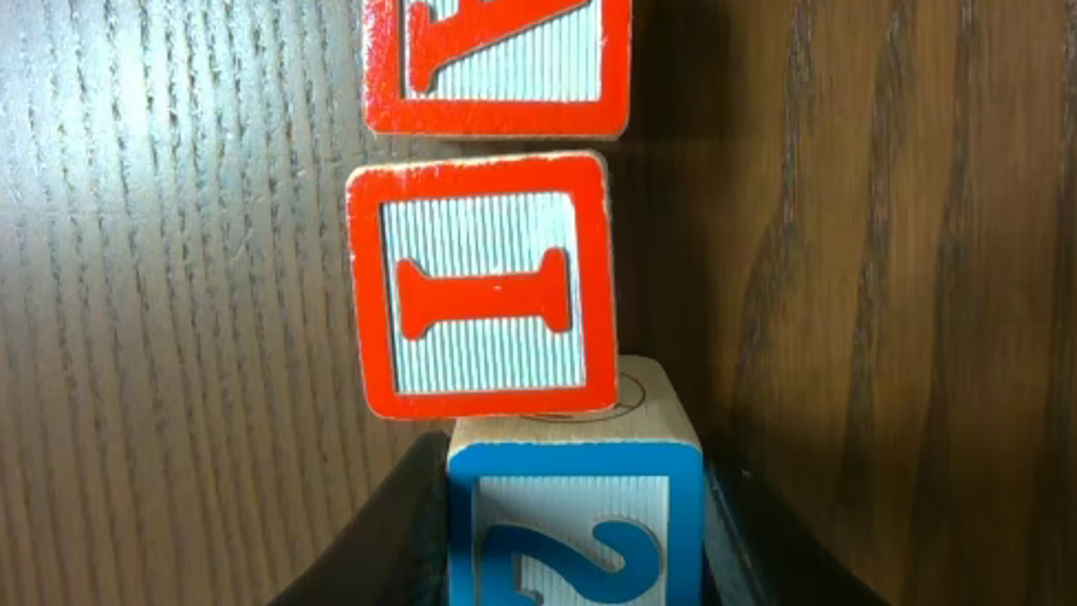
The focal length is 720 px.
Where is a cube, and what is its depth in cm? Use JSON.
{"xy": [573, 485], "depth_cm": 8.0}
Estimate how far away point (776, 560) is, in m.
0.06
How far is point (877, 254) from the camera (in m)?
0.11
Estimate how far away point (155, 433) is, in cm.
11.8
